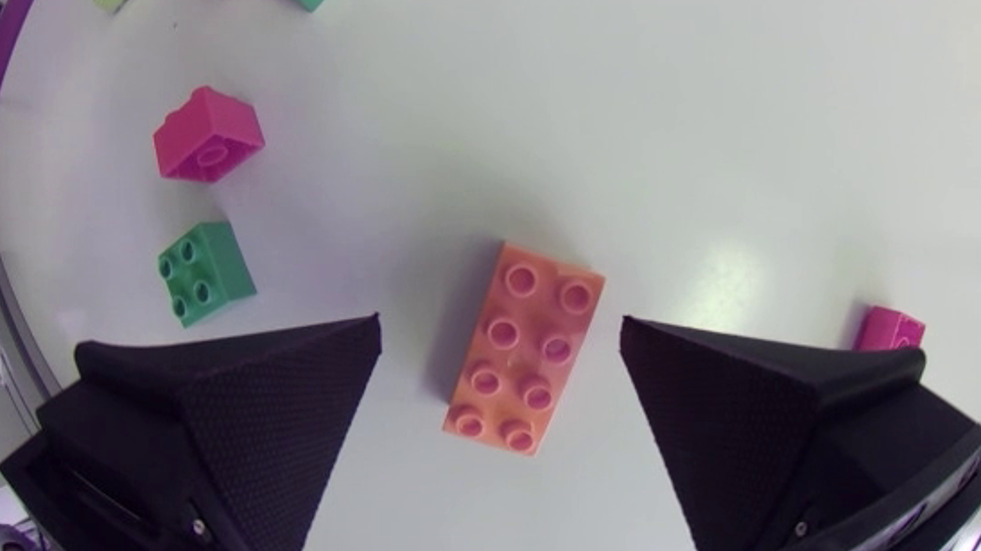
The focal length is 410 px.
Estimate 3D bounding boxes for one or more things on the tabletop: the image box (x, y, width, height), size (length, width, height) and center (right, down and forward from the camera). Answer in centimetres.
- pink toy brick: [154, 86, 110, 97], [3.5, 2.3, 3.1], [-10.2, -4.6, 11.9] cm
- green toy brick: [158, 221, 98, 106], [3.8, 3.1, 2.3], [-10.9, 0.3, 13.0] cm

